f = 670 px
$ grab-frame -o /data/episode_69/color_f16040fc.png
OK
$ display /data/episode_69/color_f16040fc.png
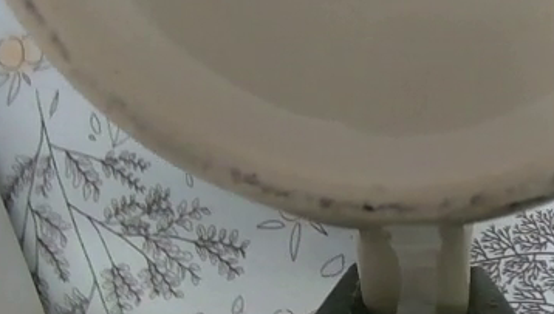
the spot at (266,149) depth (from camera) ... 0.09 m
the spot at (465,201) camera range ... 0.08 m
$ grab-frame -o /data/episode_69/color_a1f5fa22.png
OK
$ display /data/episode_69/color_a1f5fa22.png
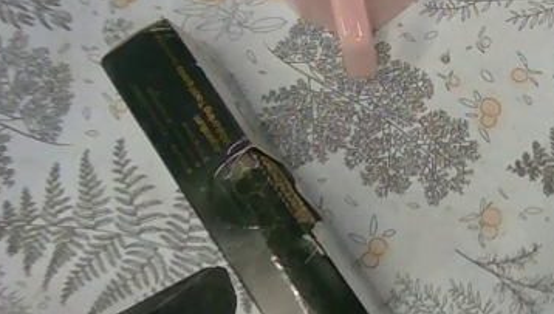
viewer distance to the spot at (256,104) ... 0.38 m
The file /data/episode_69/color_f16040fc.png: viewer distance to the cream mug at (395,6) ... 0.09 m
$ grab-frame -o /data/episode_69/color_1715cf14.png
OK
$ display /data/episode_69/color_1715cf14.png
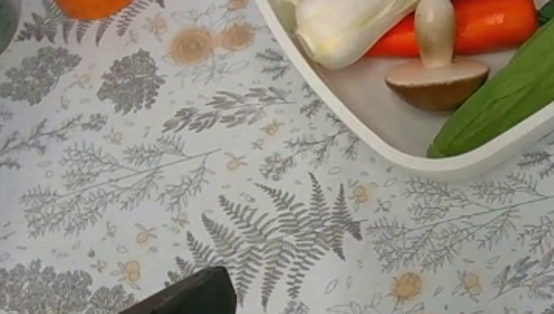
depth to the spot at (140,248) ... 0.54 m
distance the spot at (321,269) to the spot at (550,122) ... 0.19 m
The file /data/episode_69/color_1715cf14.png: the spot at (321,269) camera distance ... 0.49 m
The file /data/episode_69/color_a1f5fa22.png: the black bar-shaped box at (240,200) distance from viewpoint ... 0.32 m
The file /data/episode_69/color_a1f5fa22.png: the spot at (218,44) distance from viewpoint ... 0.39 m
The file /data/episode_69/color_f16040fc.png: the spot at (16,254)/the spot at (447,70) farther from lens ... the spot at (16,254)
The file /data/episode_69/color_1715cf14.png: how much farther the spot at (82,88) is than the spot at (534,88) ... 0.19 m
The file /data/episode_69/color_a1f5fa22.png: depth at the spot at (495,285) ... 0.32 m
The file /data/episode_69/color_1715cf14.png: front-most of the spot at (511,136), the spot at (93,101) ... the spot at (511,136)
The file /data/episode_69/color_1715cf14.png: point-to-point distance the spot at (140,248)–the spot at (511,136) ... 0.30 m
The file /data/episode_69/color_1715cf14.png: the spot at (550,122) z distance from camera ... 0.41 m
